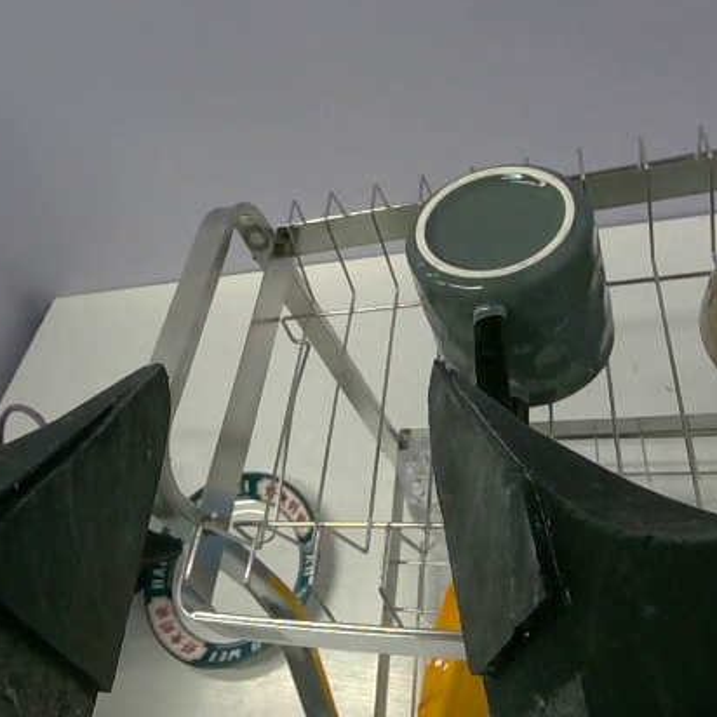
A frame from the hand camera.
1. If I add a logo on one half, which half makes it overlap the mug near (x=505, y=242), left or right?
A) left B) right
B) right
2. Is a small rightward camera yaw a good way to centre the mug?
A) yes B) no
A) yes
